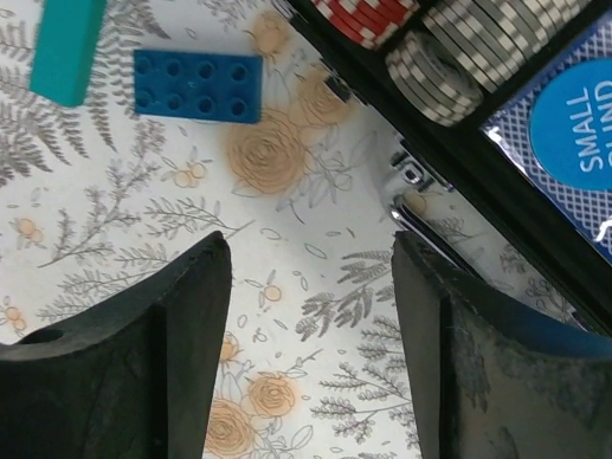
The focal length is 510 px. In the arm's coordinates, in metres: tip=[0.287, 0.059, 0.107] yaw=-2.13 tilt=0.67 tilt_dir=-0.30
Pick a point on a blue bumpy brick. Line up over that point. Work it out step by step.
Blue bumpy brick: at (192, 85)
Spot straight below the gripper: (356, 169)
Gap right in the picture ≈ -0.077 m
Gap up in the picture ≈ 0.040 m
Picture right, in the arm's axes = (cos(yaw), sin(yaw)) = (cos(-2.13), sin(-2.13)) = (-0.531, -0.848)
Picture up, in the arm's axes = (-sin(yaw), cos(yaw)) = (0.848, -0.531)
Move = gap right × picture right + gap up × picture up = -0.077 × (-0.531, -0.848) + 0.040 × (0.848, -0.531) = (0.075, 0.044) m
Goal = tip + move = (0.287, 0.059) + (0.075, 0.044) = (0.362, 0.103) m
Distance to move = √(0.075² + 0.044²) = 0.087 m
Already lined up (within 0.02 m)? 0.087 ≥ 0.02, so no
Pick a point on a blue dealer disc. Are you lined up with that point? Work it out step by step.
Blue dealer disc: at (599, 122)
Spot straight below the gripper: (356, 169)
Gap right in the picture ≈ 0.096 m
Gap up in the picture ≈ 0.028 m
Picture right, in the arm's axes = (cos(yaw), sin(yaw)) = (cos(-2.13), sin(-2.13)) = (-0.531, -0.848)
Picture up, in the arm's axes = (-sin(yaw), cos(yaw)) = (0.848, -0.531)
Move = gap right × picture right + gap up × picture up = 0.096 × (-0.531, -0.848) + 0.028 × (0.848, -0.531) = (-0.027, -0.096) m
Goal = tip + move = (0.287, 0.059) + (-0.027, -0.096) = (0.260, -0.037) m
Distance to move = √((-0.027)² + (-0.096)²) = 0.100 m
Lined up (within 0.02 m)? 0.100 ≥ 0.02, so no
